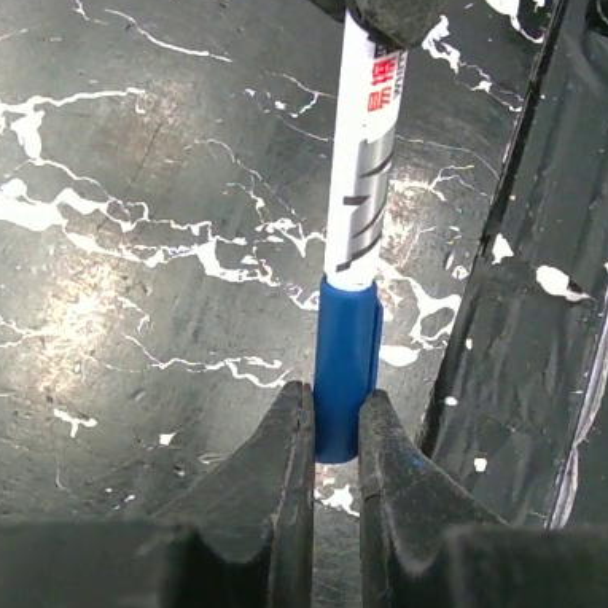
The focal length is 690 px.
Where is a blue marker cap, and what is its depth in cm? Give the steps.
Position in the image: (347, 307)
Edge pixels: (316, 370), (376, 374)
Size in the image = √((376 − 316)² + (374 − 370)²) = 60 px
Physical size ≈ 1.2 cm
Distance from the camera = focal length × physical size ÷ size in the image = 690 × 1.2 ÷ 60 = 13.8 cm
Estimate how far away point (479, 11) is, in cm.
32.3
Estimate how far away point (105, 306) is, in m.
0.267
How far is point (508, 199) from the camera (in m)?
0.317
